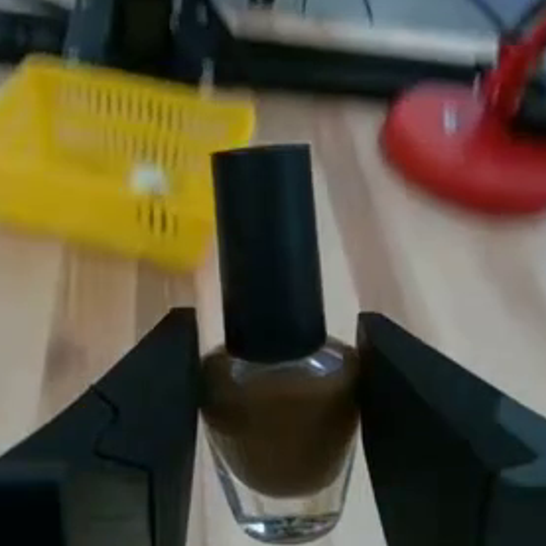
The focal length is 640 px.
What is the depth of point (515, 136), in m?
0.50
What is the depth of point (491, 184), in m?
0.46
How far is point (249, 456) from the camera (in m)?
0.09
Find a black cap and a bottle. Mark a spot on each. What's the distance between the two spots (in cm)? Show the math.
Black cap: pixel (263, 176), depth ~ 9.3 cm
Bottle: pixel (280, 373), depth ~ 9.2 cm
Gap in the image plane ~ 2.9 cm
Depth gap = 9.3 - 9.2 = 0.1 cm
Straight-line distance = sqrt(gap in the image plane**2 + depth gap**2) = sqrt(2.9**2 + 0.1**2) = 2.9 cm
